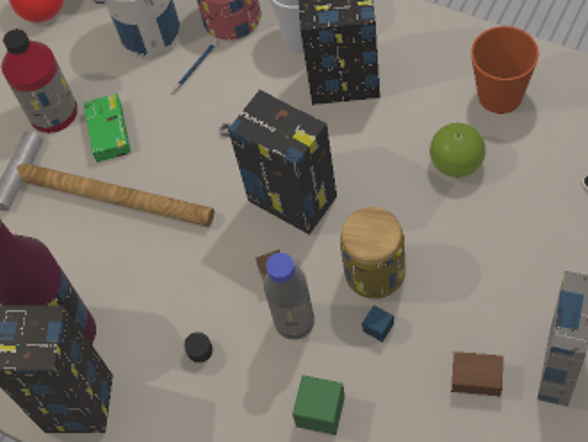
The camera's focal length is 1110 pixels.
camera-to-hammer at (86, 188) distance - 1.4 m
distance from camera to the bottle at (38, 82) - 1.4 m
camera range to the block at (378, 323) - 1.3 m
